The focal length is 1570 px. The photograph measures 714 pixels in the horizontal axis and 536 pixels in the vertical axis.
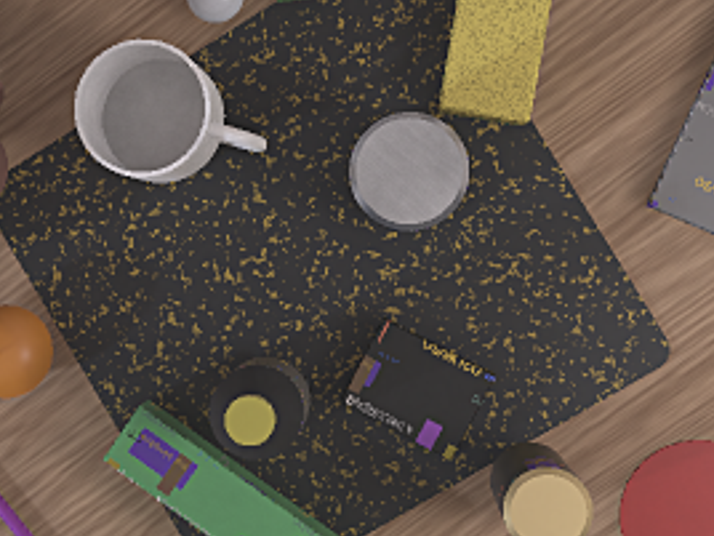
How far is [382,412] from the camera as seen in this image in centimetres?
107.5

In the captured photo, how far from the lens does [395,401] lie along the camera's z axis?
107.4cm

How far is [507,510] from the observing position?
97.1 cm

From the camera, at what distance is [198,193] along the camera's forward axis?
3.625 ft

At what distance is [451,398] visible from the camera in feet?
3.52

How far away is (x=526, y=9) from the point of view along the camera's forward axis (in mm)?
1060

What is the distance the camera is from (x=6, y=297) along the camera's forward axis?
1111mm
